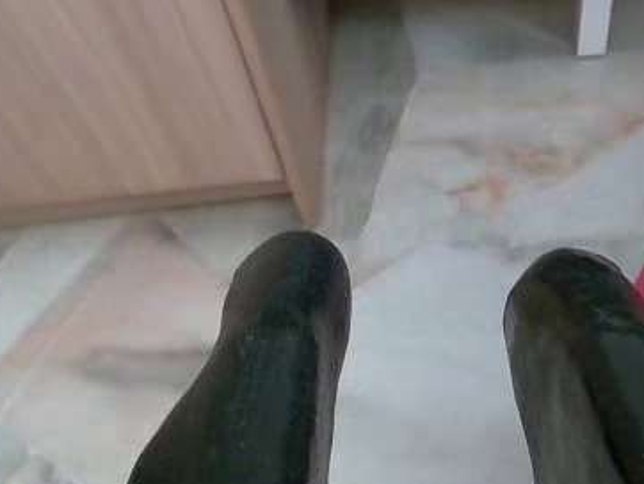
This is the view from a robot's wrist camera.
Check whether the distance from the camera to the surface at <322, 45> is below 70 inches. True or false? true
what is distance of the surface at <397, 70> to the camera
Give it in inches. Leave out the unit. 40
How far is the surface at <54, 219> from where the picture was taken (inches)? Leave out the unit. 37
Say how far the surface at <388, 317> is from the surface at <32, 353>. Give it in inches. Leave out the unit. 16
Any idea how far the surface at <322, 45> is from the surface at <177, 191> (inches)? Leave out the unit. 13
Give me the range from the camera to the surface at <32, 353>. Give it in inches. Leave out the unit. 33
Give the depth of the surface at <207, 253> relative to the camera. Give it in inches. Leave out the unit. 35
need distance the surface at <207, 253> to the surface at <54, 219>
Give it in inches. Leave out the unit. 8
